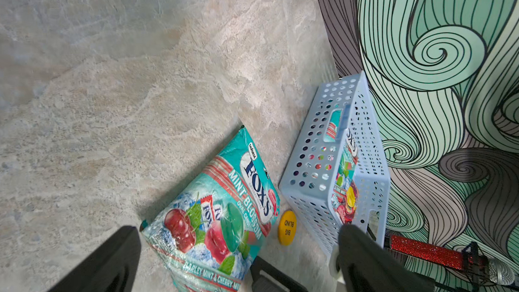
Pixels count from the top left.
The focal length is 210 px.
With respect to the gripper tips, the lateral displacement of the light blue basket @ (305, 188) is 94 mm right.
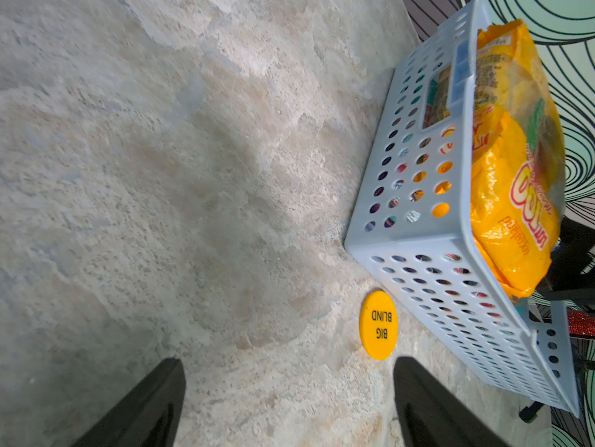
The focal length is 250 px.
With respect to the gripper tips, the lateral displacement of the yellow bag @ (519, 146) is 151 mm right.
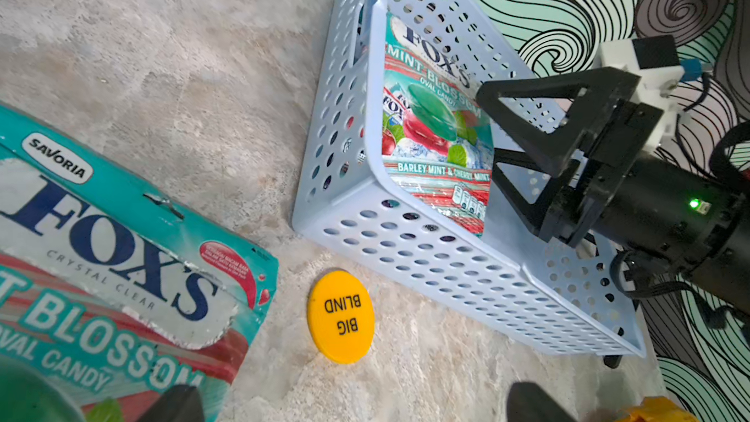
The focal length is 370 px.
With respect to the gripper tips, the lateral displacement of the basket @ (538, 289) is 119 mm right.
